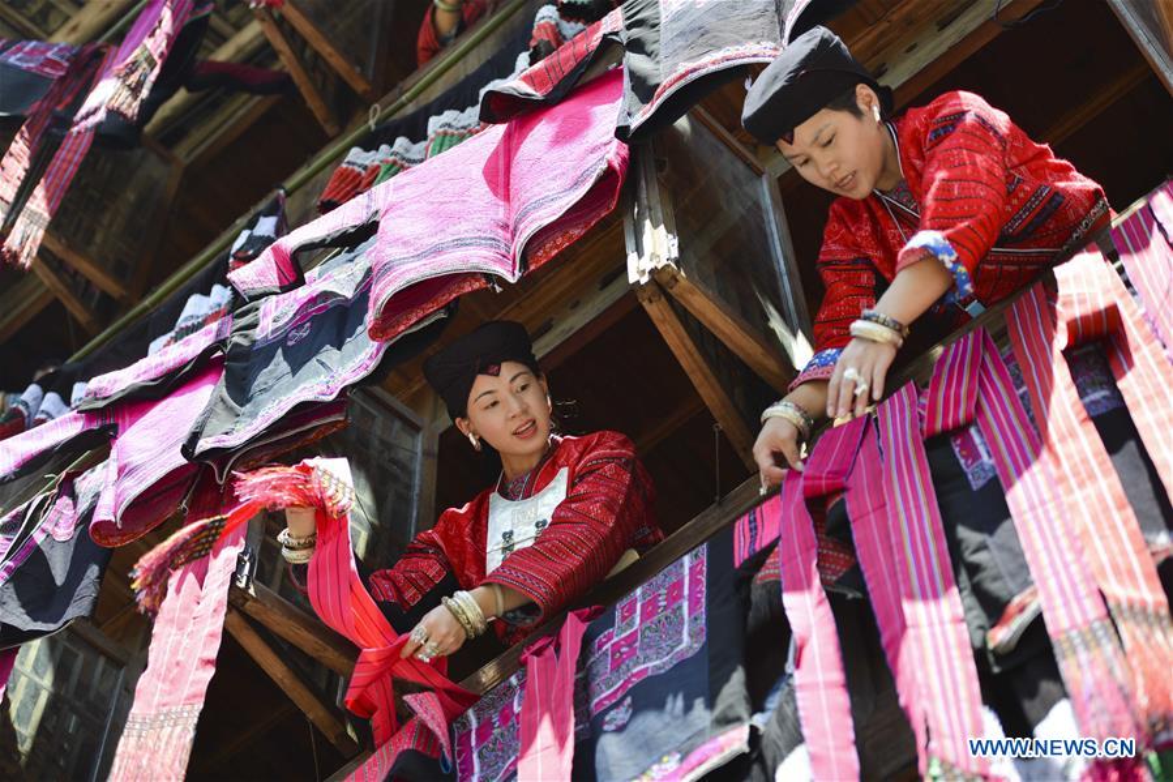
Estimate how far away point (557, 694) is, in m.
3.166
